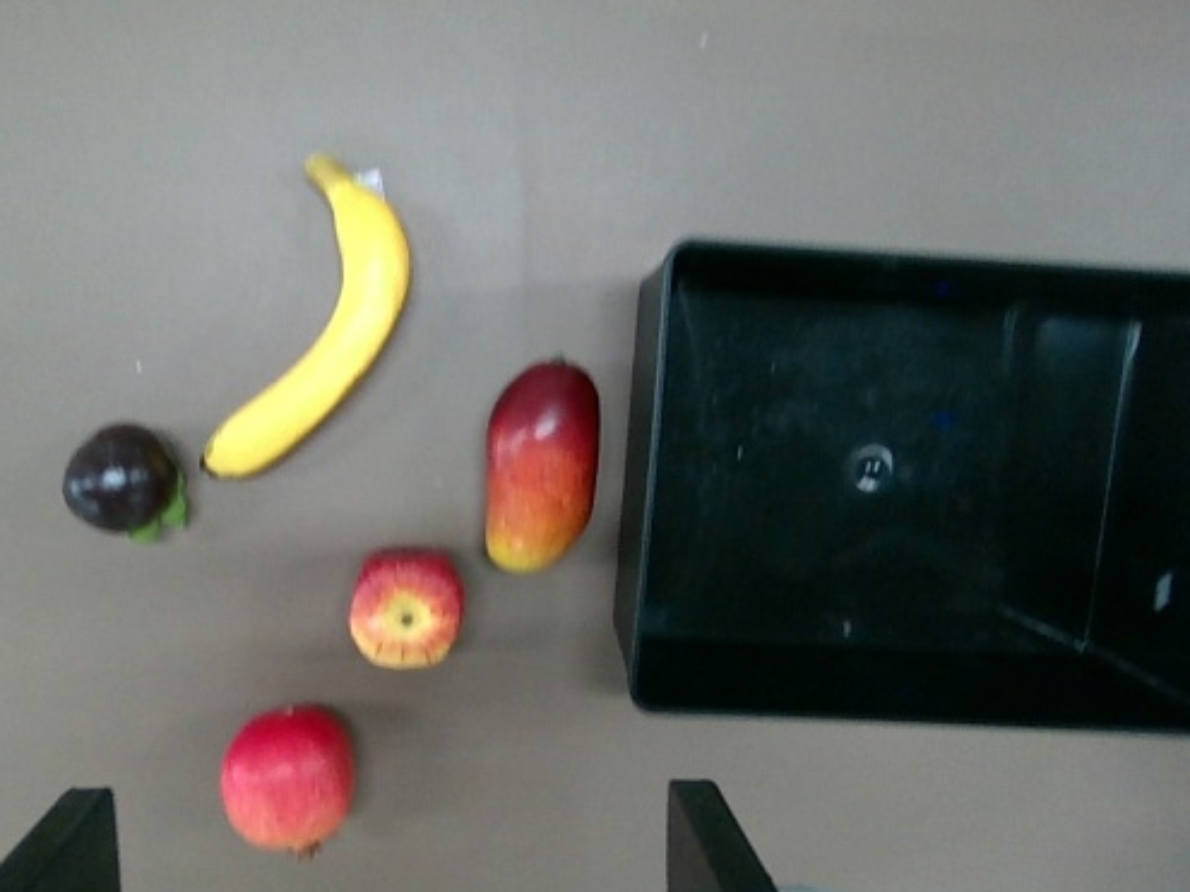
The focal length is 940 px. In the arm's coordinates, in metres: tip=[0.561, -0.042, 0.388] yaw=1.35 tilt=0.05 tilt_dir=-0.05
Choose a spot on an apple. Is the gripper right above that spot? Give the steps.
Apple: pixel (409, 597)
Spot straight below the gripper: (434, 463)
Offset right in the image ≈ -0.013 m
Offset up in the image ≈ -0.063 m
Image right, in the arm's axes = (cos(yaw), sin(yaw)) = (cos(1.35), sin(1.35)) = (0.219, 0.976)
Image up, in the arm's axes = (-sin(yaw), cos(yaw)) = (-0.976, 0.219)
Move = offset right × image right + offset up × image up = -0.013 × (0.219, 0.976) + (-0.063) × (-0.976, 0.219) = (0.059, -0.026) m
Target = tip + move = (0.561, -0.042) + (0.059, -0.026) = (0.620, -0.068) m
Length of the move = √(0.059² + (-0.026)²) = 0.064 m
Lined up (within 0.02 m)? 0.064 ≥ 0.02, so no
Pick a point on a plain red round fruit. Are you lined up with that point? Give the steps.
Plain red round fruit: pixel (287, 777)
Spot straight below the gripper: (434, 463)
Offset right in the image ≈ -0.083 m
Offset up in the image ≈ -0.163 m
Image right, in the arm's axes = (cos(yaw), sin(yaw)) = (cos(1.35), sin(1.35)) = (0.219, 0.976)
Image up, in the arm's axes = (-sin(yaw), cos(yaw)) = (-0.976, 0.219)
Move = offset right × image right + offset up × image up = -0.083 × (0.219, 0.976) + (-0.163) × (-0.976, 0.219) = (0.141, -0.117) m
Target = tip + move = (0.561, -0.042) + (0.141, -0.117) = (0.702, -0.159) m
Length of the move = √(0.141² + (-0.117)²) = 0.183 m
Lined up (within 0.02 m)? 0.183 ≥ 0.02, so no
